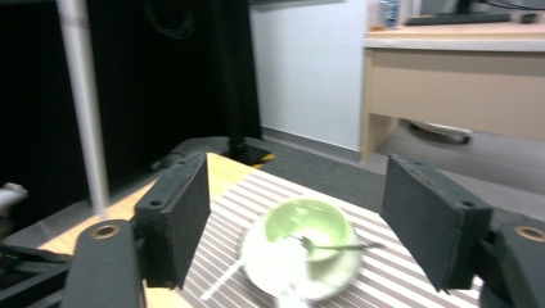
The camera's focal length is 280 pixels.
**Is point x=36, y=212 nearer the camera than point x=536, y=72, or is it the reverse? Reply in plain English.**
That's point x=536, y=72.

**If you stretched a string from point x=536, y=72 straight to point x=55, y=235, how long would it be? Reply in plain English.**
roughly 2.17 meters

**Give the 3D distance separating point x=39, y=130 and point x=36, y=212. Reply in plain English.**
Estimated: 0.41 meters.

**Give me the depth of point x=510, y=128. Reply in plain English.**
Close to 1.15 meters.

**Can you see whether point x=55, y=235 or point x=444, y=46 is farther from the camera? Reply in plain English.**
That's point x=55, y=235.

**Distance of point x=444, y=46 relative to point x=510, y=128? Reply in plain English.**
It's about 0.44 meters.

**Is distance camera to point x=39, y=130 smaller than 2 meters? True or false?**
true

